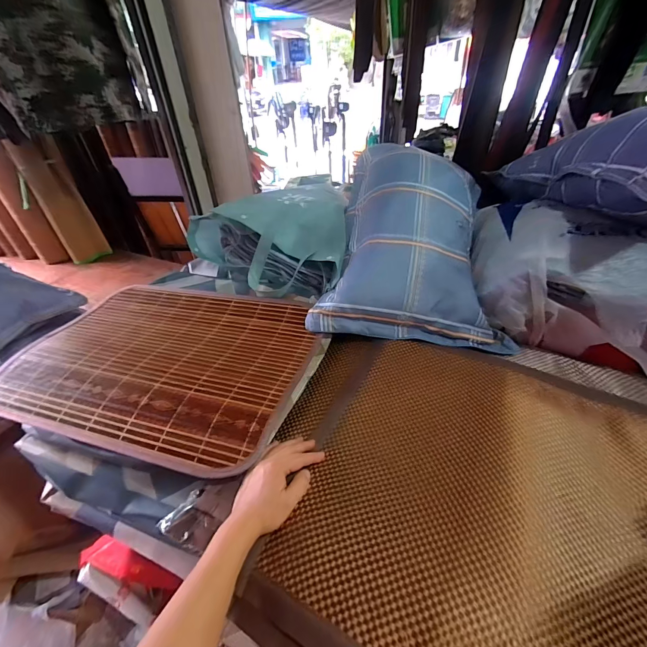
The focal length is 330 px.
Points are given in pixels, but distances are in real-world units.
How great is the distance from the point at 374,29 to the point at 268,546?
3.779 feet

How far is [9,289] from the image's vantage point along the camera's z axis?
3.156 ft

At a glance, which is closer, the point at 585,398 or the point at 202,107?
the point at 585,398

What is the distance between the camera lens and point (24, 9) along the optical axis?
3.091 ft

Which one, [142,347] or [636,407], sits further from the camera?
[142,347]

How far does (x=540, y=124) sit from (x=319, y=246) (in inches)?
27.98

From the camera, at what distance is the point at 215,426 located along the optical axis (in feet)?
1.655

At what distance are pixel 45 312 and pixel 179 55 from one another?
873 millimetres

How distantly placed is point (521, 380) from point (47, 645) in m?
1.299

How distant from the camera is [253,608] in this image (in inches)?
14.32

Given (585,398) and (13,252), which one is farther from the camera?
(13,252)

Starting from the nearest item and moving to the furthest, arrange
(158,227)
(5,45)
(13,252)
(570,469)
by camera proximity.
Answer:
(570,469)
(5,45)
(158,227)
(13,252)

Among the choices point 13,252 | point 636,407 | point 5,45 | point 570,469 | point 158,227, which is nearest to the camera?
point 570,469

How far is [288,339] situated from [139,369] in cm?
28.2

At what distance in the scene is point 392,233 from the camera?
0.711 meters

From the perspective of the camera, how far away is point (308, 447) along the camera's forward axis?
19.07 inches

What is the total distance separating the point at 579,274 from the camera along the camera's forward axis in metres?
0.552

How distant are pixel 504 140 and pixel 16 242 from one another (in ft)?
7.715

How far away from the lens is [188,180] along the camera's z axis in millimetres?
1164

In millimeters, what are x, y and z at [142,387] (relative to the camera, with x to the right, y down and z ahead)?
(-314, 112, 572)

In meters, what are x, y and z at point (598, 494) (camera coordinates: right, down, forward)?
(0.361, 0.225, 0.433)

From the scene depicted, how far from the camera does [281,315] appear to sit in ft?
2.366

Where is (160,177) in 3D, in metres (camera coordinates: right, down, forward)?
(-0.724, -0.647, 1.462)
